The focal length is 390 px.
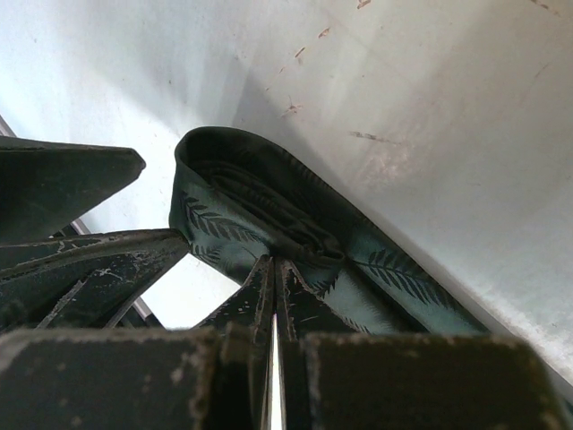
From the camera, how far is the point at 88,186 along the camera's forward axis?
6.82 inches

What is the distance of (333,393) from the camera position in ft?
0.100

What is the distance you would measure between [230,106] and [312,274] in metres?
0.076

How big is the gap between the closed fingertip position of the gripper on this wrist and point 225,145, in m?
0.049

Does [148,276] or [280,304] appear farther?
[148,276]

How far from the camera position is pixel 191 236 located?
0.489 ft

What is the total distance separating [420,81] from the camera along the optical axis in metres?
0.105

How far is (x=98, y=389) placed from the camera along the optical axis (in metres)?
0.031

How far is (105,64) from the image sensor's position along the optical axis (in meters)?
0.214

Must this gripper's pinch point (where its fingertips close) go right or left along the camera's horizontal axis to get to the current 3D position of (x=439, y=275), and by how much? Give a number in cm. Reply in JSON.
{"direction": "right", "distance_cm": 5.4}

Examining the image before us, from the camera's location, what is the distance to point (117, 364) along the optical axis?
0.032 m

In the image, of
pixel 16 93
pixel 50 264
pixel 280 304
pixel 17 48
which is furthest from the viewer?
pixel 16 93

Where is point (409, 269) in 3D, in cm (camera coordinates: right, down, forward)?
(4.0, 1.8, 12.7)

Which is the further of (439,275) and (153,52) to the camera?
(153,52)

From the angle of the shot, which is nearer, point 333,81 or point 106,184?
point 333,81

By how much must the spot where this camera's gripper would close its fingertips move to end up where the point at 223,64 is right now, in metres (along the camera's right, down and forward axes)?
(-0.020, -0.077, 0.002)

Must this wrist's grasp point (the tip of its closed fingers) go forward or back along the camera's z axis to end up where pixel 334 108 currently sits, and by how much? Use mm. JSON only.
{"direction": "back", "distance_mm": 23}

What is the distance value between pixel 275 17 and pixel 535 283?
0.112 m

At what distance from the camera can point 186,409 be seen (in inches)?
1.18

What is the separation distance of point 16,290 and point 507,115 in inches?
5.65

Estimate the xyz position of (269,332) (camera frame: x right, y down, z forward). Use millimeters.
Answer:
(-4, 25, 80)

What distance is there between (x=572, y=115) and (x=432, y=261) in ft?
0.183

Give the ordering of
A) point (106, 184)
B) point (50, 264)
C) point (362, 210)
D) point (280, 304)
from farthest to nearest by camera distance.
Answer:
point (106, 184) > point (362, 210) > point (50, 264) > point (280, 304)

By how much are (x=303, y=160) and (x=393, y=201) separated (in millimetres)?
37

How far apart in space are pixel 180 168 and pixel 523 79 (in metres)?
0.106

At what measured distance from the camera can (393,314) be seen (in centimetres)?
13.6

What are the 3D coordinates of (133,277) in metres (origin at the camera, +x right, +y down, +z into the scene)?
(-0.055, 0.022, 0.137)
